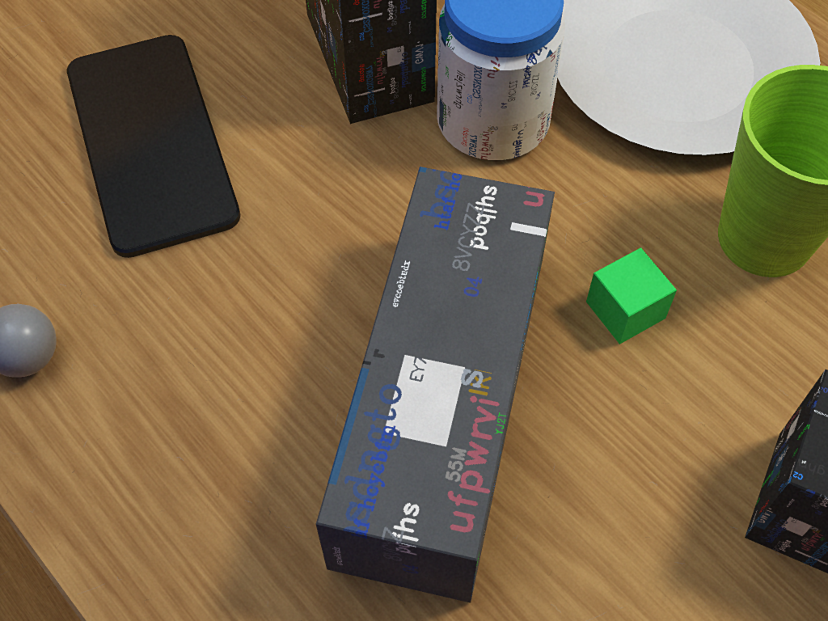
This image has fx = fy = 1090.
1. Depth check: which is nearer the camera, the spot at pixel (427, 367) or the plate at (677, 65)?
The spot at pixel (427, 367)
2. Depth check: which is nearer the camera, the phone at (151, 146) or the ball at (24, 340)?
The ball
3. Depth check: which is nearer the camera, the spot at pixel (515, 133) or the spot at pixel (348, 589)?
The spot at pixel (348, 589)
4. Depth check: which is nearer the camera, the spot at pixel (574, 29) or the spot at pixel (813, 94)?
The spot at pixel (813, 94)
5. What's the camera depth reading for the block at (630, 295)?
0.591 m
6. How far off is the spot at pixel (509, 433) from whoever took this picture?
0.586 m
